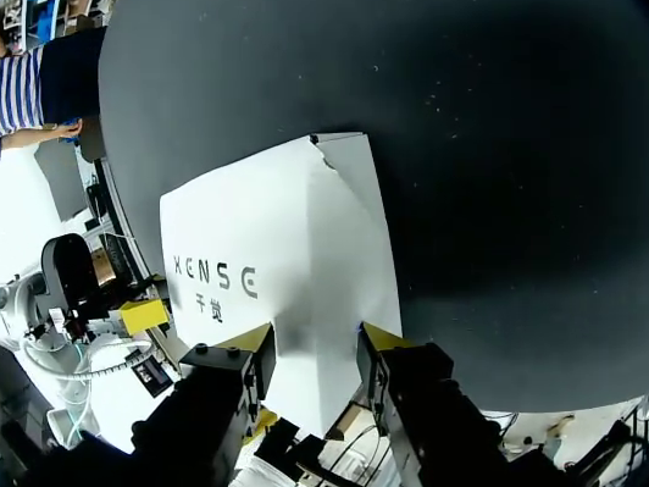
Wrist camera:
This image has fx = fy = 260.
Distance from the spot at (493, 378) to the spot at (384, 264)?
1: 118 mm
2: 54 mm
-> 1: 118 mm
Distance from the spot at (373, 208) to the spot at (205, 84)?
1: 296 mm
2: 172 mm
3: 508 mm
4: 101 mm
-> 2: 172 mm
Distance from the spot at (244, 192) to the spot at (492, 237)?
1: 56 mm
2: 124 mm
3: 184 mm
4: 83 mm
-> 2: 124 mm
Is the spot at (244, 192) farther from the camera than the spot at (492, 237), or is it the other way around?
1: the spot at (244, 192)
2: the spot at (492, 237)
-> 1: the spot at (244, 192)
